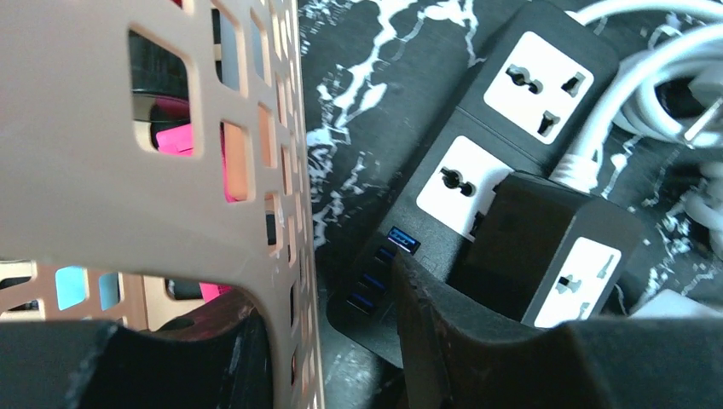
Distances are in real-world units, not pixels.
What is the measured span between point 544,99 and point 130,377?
0.185 m

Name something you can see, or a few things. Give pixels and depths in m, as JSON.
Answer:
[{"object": "tray", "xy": [102, 170], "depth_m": 0.039}]

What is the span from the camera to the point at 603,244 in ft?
0.470

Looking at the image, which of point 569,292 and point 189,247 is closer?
point 189,247

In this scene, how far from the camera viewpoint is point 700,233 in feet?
0.599

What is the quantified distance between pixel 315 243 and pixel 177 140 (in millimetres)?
76

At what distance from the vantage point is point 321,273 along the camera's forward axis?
0.179 meters

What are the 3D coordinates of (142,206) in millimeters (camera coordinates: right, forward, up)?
(-26, 44, 0)

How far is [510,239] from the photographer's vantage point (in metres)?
0.148

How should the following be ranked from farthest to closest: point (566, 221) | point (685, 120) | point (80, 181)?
point (685, 120) → point (566, 221) → point (80, 181)

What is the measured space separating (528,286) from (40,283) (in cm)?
18.1

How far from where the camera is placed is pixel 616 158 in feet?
0.590

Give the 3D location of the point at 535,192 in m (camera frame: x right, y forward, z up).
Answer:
(0.071, 0.145, 0.006)

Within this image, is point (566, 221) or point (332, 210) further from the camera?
point (332, 210)

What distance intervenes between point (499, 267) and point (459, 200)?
35mm

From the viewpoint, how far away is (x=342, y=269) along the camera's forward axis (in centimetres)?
18.0

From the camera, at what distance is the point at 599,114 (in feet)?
0.534

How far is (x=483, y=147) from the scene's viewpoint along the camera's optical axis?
168 mm
